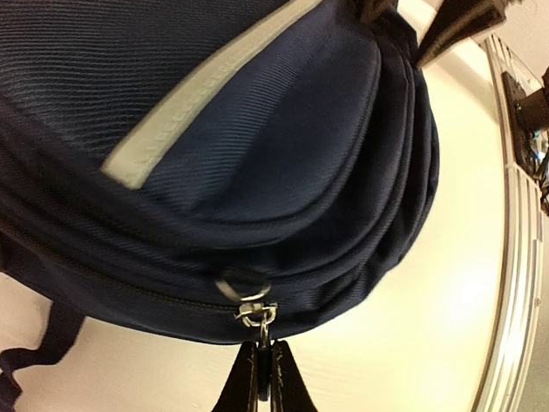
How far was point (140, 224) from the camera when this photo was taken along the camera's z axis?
69 millimetres

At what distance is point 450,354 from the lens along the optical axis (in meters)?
0.224

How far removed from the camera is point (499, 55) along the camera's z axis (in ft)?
1.310

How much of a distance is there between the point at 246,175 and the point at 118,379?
16.3 centimetres

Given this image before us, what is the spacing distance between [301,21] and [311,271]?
10.6 cm

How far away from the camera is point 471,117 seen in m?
0.320

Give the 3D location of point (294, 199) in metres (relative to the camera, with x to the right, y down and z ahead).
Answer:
(0.006, -0.002, 0.087)

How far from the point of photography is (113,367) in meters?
0.150

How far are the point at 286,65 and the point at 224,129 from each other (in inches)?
1.61

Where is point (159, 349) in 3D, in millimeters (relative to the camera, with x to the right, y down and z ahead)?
(-72, 91, 162)

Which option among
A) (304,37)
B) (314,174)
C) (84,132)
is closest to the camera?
(84,132)

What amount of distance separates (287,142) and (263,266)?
1.56 inches

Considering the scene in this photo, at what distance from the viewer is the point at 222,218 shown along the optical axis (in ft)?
0.248

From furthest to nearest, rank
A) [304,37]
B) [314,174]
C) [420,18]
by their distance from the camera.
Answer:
[420,18] → [304,37] → [314,174]

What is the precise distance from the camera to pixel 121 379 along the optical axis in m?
0.149

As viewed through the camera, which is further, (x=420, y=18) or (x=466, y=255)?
(x=420, y=18)

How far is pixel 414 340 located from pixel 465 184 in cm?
17.7

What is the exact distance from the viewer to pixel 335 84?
0.366 ft

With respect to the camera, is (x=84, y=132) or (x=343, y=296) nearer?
(x=84, y=132)

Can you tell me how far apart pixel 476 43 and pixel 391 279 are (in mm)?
491

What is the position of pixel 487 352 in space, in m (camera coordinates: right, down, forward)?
(0.234, 0.161, 0.241)

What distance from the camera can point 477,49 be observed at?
1.295 feet

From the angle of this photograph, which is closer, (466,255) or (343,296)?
(343,296)
